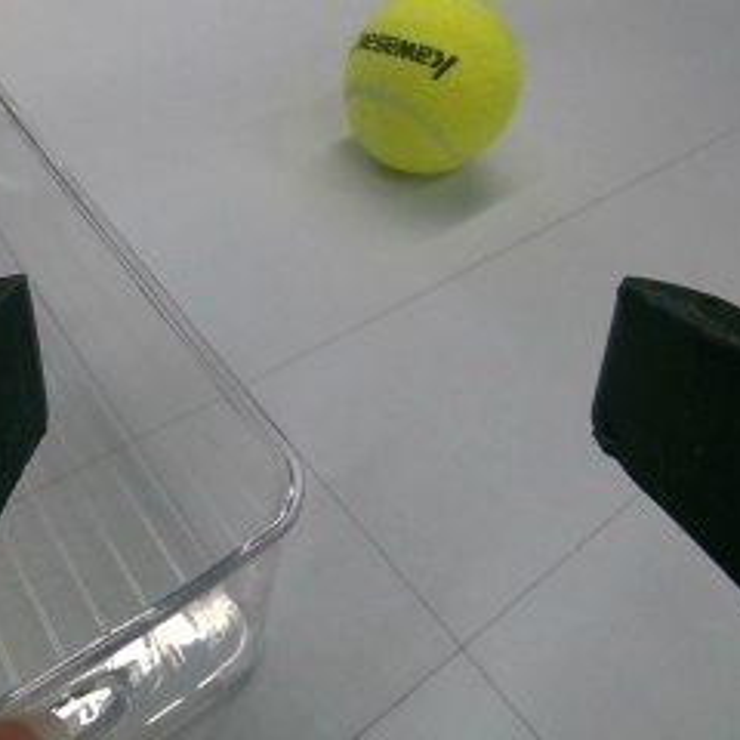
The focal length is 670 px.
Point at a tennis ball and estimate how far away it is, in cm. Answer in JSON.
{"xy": [433, 69], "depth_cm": 22.9}
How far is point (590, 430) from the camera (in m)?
0.20
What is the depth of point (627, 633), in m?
0.16
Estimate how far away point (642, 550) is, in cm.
17.6
